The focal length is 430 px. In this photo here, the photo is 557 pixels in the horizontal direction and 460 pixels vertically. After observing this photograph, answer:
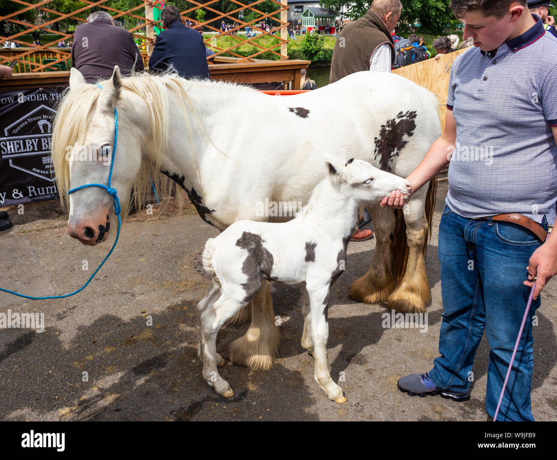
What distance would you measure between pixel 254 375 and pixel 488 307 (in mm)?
1626

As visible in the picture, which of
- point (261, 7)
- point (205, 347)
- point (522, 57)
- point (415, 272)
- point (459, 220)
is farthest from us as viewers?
point (261, 7)

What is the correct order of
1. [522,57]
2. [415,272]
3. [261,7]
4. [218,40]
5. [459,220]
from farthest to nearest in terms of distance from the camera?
1. [261,7]
2. [218,40]
3. [415,272]
4. [459,220]
5. [522,57]

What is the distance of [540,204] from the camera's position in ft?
6.67

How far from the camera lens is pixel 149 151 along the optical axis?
271 cm

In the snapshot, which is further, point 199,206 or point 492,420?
point 199,206

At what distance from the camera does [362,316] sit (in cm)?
389

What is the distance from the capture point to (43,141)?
6285 mm

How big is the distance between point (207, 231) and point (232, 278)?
3190 mm

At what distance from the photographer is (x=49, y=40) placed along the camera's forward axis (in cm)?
3559

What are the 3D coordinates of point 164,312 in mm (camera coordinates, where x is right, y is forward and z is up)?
(-1018, 3832, -738)

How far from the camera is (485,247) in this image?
2.17m

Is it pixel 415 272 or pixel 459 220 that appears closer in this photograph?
pixel 459 220

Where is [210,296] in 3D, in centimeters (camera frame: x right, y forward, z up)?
(-46, 289, -45)

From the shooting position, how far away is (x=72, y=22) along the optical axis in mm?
35156

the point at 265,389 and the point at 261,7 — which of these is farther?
the point at 261,7

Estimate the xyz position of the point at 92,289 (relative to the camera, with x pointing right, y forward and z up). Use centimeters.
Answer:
(-183, 421, -58)

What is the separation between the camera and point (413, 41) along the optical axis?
11766mm

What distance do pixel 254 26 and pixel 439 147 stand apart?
749cm

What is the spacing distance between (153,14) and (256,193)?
283 inches

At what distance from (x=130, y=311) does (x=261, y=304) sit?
4.54 ft

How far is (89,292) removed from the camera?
416cm

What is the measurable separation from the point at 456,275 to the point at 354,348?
1241 millimetres
